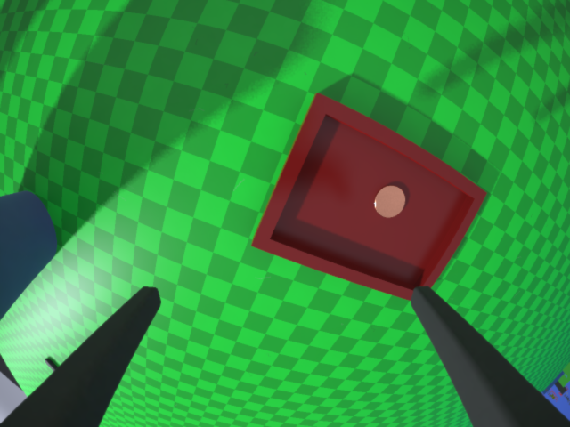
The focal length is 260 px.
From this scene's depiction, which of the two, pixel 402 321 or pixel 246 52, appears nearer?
pixel 246 52

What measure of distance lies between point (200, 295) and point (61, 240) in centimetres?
12.3

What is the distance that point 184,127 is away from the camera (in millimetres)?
129

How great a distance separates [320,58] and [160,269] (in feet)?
0.523

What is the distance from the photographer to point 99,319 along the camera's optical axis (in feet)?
0.588

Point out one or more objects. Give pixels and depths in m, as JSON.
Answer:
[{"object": "tray", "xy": [346, 213], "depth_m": 0.143}, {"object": "coin", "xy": [389, 201], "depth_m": 0.138}]

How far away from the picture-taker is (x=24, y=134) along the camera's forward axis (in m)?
0.124

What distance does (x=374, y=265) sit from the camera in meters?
0.154

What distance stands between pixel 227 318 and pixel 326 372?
3.93 inches

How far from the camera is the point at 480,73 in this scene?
115mm

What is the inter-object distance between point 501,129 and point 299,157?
13.9cm

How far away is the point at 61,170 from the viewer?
13.5cm

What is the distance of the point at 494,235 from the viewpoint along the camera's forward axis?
152 millimetres

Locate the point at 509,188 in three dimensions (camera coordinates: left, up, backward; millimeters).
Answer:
(-160, 18, -139)

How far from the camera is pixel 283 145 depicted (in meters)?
0.133

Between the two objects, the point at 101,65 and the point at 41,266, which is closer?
the point at 101,65

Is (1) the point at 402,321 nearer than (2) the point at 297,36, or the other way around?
(2) the point at 297,36

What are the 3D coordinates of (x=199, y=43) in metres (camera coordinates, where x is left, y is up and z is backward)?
(0.045, 0.090, -0.114)
